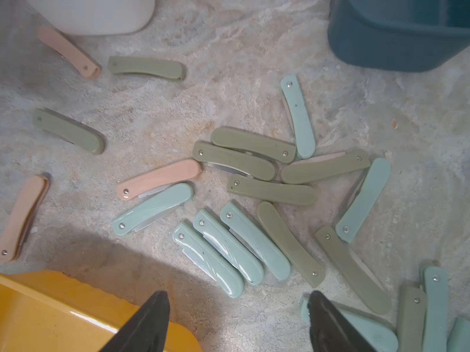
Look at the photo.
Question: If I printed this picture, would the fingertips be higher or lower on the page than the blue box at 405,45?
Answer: The fingertips are lower in the picture.

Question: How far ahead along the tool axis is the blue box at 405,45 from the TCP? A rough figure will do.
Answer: Roughly 7 in ahead of the tips.

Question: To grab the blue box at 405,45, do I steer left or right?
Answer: Looks like right.

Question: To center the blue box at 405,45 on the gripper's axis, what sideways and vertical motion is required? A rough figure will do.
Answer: Go 7 in right and 5 in up.

